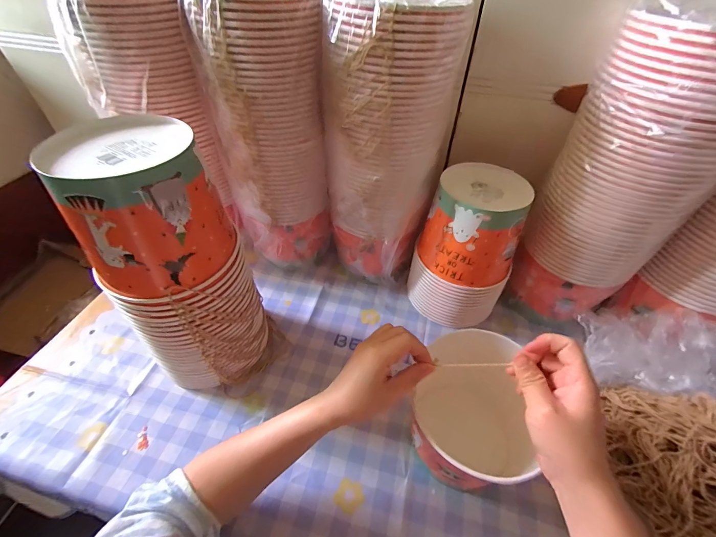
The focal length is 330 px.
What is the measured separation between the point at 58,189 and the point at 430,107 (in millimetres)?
385

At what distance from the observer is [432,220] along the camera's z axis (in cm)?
49.9

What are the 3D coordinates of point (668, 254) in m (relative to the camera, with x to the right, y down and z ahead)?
(0.435, -0.019, 0.458)

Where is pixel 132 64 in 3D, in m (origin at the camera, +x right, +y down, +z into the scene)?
(-0.278, -0.252, 0.402)

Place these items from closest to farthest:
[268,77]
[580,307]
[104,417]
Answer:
[268,77]
[104,417]
[580,307]

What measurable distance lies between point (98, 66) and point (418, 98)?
0.407 meters

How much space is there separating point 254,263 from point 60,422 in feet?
1.210

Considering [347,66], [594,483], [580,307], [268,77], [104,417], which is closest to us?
[594,483]

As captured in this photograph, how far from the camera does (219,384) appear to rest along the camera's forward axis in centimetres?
48.7

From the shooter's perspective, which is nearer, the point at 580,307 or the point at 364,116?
the point at 364,116

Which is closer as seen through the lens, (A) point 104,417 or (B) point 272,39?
(B) point 272,39

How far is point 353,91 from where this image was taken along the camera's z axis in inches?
15.23

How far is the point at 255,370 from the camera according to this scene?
1.658 feet

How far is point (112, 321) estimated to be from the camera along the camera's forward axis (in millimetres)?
565

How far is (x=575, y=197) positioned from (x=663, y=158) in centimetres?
9.3

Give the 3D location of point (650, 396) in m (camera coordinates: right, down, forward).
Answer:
(0.403, 0.177, 0.449)

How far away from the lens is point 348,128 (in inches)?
16.20

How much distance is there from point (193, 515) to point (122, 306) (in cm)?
23.2

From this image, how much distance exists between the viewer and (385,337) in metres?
0.332

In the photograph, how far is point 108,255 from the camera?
30.9cm

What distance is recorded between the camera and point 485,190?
18.94 inches

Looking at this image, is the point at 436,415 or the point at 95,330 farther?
the point at 95,330

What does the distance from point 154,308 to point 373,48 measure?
367mm
